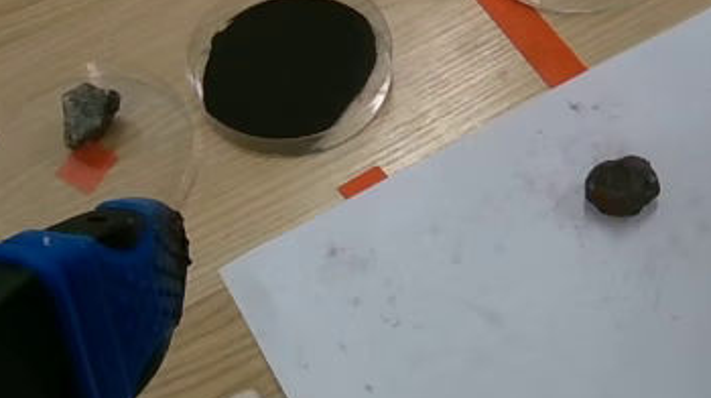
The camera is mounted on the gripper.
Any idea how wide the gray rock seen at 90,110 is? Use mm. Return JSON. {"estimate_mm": 20}
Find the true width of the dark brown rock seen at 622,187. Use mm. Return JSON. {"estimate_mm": 29}
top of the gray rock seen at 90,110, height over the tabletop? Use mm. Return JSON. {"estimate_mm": 21}
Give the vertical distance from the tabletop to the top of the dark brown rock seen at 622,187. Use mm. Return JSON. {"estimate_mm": 18}
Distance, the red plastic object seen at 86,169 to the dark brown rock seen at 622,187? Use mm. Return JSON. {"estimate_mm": 222}
